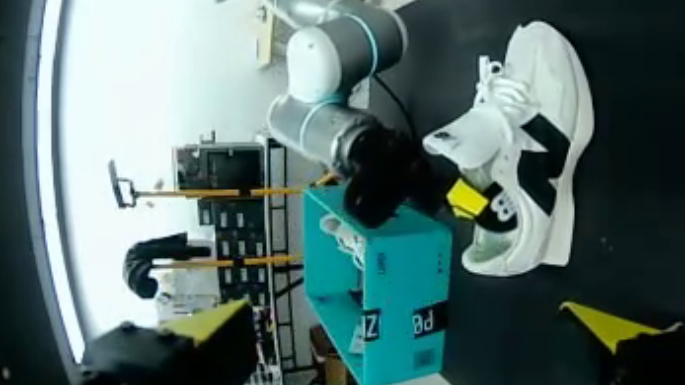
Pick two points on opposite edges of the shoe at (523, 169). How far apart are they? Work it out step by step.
True span: about 24.7 cm
Opposite edges: (488, 60), (554, 263)
Apparent span = sqrt((554 - 488)^2 + (263 - 60)^2) = 213 px
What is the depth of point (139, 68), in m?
2.767
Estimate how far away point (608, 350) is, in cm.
7.4
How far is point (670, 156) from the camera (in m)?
0.334
